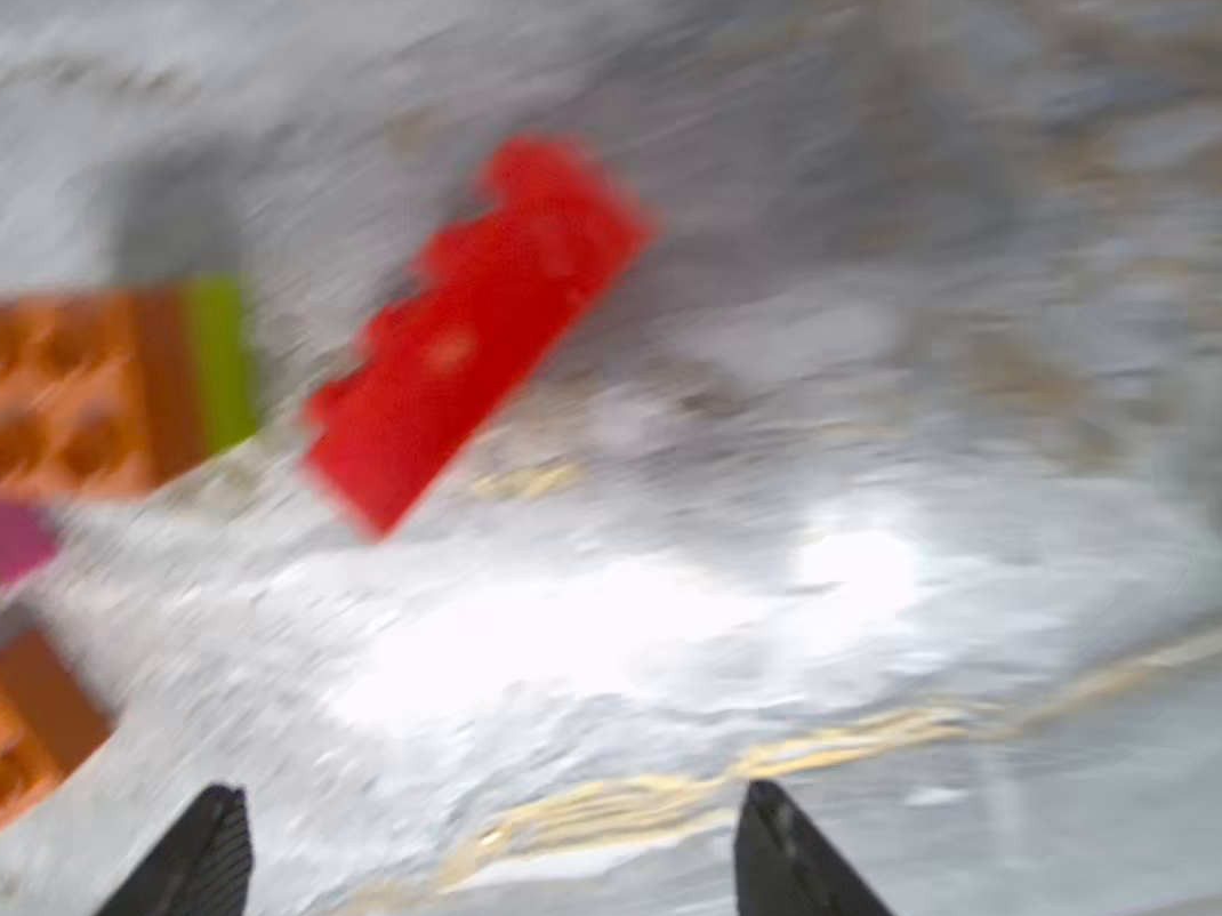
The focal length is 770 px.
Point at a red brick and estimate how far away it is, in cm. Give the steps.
Position in the image: (475, 330)
Edges: (414, 290), (522, 383)
Apparent size = √((522 − 414)² + (383 − 290)²) = 143 px
Real size ≈ 2.2 cm
Depth = focal length × real size ÷ apparent size = 770 × 2.2 ÷ 143 = 11.8 cm
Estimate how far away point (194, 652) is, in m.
0.178
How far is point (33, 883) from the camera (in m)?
0.205
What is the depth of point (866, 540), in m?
0.139
